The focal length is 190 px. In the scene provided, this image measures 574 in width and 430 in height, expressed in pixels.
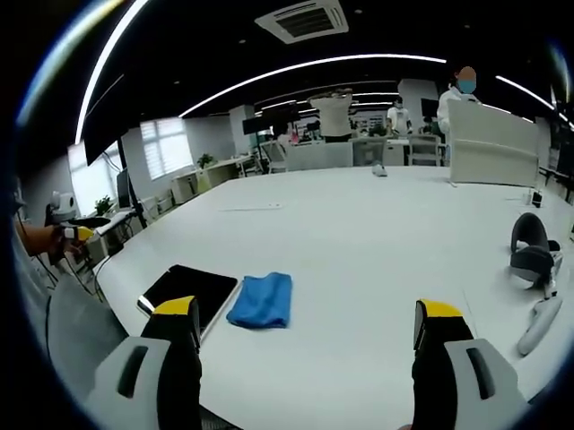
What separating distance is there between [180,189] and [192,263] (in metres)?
4.910

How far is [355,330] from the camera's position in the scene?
0.702ft

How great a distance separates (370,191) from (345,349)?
593 mm

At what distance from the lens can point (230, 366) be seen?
178mm

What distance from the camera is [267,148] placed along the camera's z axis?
2.217 metres

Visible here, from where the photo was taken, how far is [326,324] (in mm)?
232

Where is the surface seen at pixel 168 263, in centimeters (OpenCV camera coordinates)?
(-36.3, 12.8, 41.9)

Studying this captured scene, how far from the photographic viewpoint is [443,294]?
0.220 meters

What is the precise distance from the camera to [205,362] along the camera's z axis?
0.591 ft

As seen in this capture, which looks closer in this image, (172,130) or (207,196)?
(207,196)

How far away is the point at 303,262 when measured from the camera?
1.215 ft

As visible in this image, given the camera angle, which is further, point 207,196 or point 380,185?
point 207,196

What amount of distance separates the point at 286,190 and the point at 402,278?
2.150ft

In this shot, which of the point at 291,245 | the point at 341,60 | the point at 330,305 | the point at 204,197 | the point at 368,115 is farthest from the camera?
the point at 368,115

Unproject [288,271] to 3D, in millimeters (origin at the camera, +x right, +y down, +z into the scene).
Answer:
(-21, 104, 350)

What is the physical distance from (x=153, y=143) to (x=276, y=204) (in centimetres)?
536.6

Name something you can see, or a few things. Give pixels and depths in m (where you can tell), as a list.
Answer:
- blue cleaning cloth (263, 299): 0.264 m
- white upright panel (491, 144)
- mirror (189, 288)
- white handheld controller (539, 326)

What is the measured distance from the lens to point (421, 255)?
31.4 centimetres
